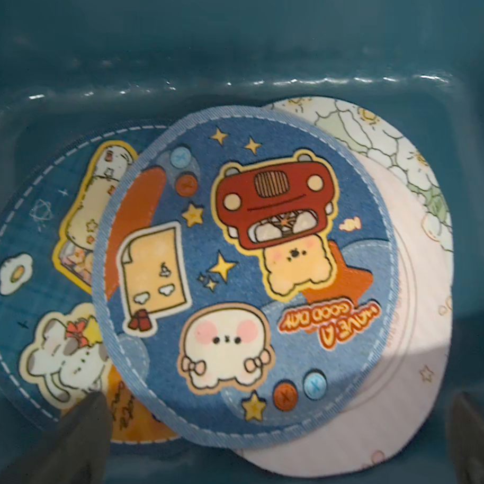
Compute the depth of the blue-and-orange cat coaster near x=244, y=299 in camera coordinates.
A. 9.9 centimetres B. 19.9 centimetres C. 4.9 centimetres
B. 19.9 centimetres
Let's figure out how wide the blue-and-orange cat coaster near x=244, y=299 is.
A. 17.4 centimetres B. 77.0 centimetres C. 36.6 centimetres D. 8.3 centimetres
A. 17.4 centimetres
